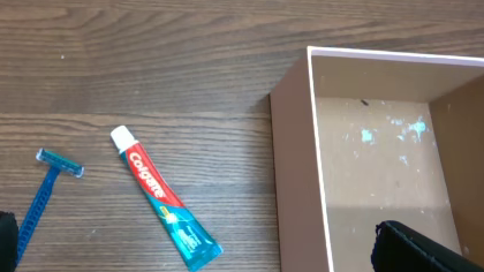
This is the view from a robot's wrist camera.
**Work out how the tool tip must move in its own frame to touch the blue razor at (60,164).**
Left by 11.7 centimeters, down by 12.3 centimeters and forward by 20.1 centimeters.

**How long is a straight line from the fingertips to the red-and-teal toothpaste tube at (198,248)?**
~24.9 centimeters.

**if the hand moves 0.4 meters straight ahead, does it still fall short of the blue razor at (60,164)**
Nope.

